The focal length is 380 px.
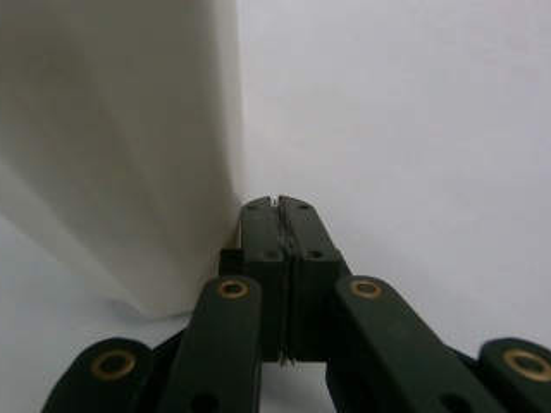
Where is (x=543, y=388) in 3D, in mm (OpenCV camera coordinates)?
(36, 24, 54)

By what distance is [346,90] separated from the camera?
0.15 metres

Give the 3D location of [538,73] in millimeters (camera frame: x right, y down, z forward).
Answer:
(104, -53, 157)

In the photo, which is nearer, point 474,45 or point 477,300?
point 477,300

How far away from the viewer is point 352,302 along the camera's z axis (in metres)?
0.07

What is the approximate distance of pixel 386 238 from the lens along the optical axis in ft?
0.40

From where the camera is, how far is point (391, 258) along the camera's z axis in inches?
4.63

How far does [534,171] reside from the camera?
0.445 ft

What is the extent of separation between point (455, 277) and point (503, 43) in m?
0.11

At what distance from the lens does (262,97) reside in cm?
14.5

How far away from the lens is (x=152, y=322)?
0.10 metres

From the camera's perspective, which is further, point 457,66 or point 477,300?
point 457,66

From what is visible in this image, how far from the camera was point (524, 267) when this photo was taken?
0.391 feet

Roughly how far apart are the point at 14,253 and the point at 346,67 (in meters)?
0.14

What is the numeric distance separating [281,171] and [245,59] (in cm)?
5.6

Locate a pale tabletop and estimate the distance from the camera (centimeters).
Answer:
(436,110), 14.6 centimeters

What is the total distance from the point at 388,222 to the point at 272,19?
0.10 meters

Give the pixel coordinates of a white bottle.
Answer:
(92,147)

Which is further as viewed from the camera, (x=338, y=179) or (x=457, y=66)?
(x=457, y=66)
